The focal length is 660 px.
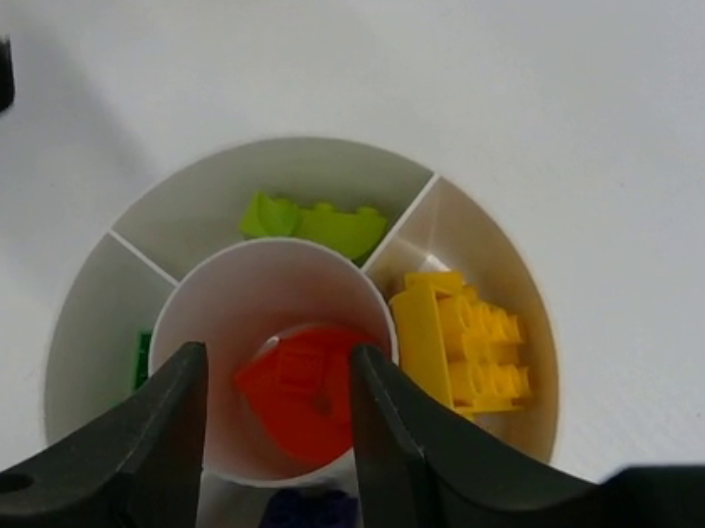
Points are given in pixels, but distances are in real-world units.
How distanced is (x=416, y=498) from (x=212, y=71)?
11.43 inches

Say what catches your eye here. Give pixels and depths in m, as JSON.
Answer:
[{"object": "red lego", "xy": [305, 392], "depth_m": 0.191}, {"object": "yellow lego", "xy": [463, 342], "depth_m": 0.167}, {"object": "lime lego", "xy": [313, 219], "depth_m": 0.236}]

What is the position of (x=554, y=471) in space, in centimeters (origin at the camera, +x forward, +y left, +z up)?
(8.2, -2.4, -2.5)

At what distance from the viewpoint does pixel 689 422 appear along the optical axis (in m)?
0.263

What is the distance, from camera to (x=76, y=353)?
205mm

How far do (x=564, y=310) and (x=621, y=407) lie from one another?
4.3cm

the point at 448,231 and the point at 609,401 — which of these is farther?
the point at 609,401

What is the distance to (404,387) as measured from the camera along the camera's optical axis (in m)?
0.116

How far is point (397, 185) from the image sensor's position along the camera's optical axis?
0.218 meters

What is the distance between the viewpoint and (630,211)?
0.291m

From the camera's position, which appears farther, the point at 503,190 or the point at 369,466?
the point at 503,190

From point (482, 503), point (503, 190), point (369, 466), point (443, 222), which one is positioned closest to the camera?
point (482, 503)

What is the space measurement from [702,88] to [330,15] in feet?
0.573

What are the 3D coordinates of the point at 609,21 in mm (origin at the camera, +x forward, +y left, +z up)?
(321, -120, 114)

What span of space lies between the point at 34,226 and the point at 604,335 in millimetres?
262

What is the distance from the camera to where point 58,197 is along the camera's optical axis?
0.313m

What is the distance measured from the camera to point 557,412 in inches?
7.00

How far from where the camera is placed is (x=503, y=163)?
0.990 feet
